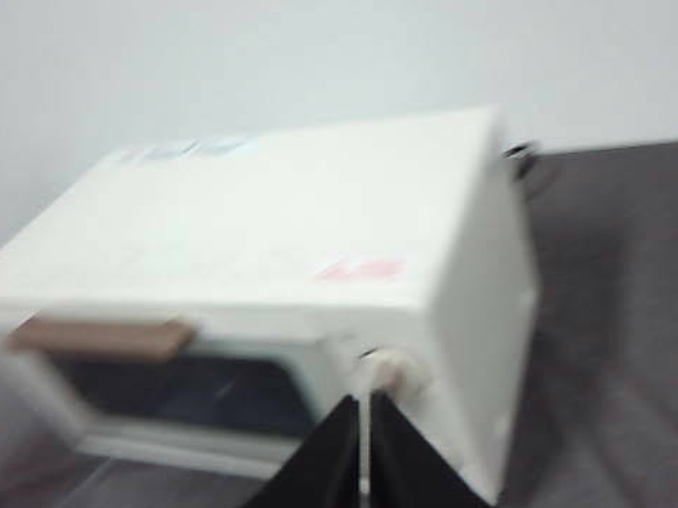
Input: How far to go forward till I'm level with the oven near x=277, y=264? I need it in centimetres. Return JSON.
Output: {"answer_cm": 23.3}
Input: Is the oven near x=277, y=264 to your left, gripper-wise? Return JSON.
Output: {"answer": true}
